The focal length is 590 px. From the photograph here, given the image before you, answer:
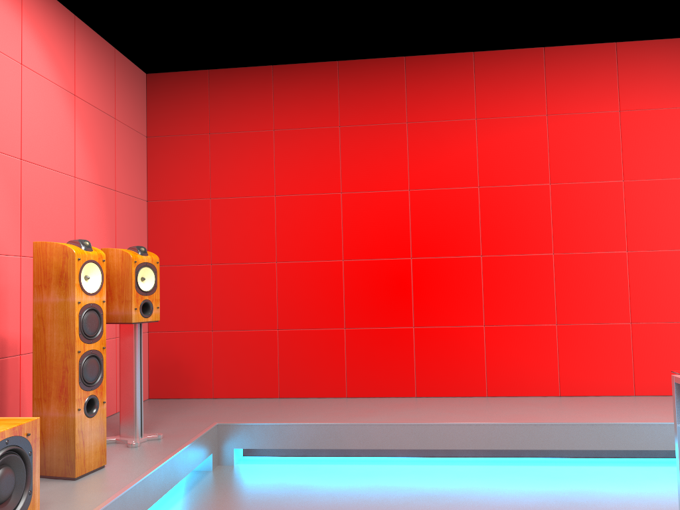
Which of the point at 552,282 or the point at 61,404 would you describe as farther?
the point at 552,282

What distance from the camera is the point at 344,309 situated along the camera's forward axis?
432cm

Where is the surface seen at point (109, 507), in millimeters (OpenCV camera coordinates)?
(-882, 968, 2257)

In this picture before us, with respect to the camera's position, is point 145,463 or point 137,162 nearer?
point 145,463

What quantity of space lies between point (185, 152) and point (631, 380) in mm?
3624

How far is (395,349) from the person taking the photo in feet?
14.0

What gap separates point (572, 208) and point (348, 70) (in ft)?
6.28

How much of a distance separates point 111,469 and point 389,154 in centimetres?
276

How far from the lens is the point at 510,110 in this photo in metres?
4.26

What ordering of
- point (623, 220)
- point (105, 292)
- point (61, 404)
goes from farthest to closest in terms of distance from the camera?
1. point (623, 220)
2. point (105, 292)
3. point (61, 404)

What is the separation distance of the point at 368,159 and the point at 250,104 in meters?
1.00

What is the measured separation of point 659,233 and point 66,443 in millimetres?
3869

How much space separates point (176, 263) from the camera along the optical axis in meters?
4.47

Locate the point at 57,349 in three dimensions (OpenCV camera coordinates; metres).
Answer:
(-1.24, 0.42, 2.59)

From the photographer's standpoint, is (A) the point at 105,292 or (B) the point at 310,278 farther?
(B) the point at 310,278

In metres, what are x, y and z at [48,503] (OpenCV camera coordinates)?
(-1.12, 0.96, 2.26)

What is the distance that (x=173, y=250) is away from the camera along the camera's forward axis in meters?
4.48

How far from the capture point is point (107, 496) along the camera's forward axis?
2.33 meters

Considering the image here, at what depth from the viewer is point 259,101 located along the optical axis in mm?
4466

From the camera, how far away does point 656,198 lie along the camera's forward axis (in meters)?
4.12

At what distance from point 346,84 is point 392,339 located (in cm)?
192

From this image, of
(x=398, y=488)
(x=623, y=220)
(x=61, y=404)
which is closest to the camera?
(x=61, y=404)

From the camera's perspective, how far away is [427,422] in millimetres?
3441
